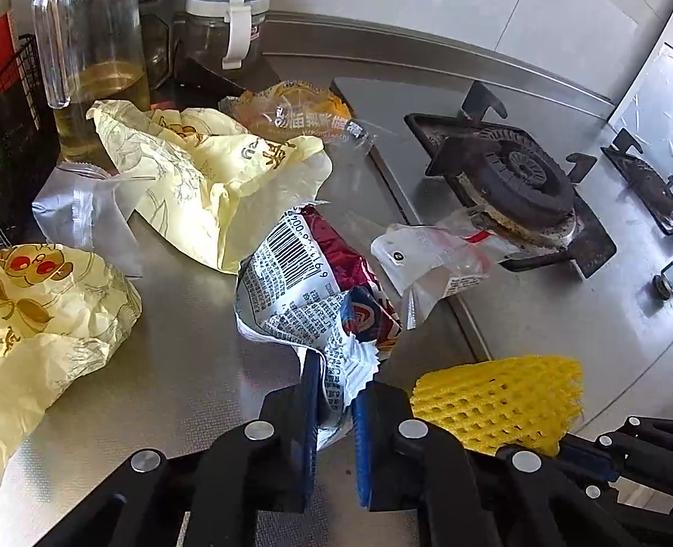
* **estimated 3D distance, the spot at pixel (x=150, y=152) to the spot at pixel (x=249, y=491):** 18 centimetres
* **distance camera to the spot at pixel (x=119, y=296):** 16 centimetres
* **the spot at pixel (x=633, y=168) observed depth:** 45 centimetres
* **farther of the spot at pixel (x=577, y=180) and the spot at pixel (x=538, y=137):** the spot at pixel (x=538, y=137)
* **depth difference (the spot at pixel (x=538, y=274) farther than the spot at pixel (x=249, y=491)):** 19 centimetres
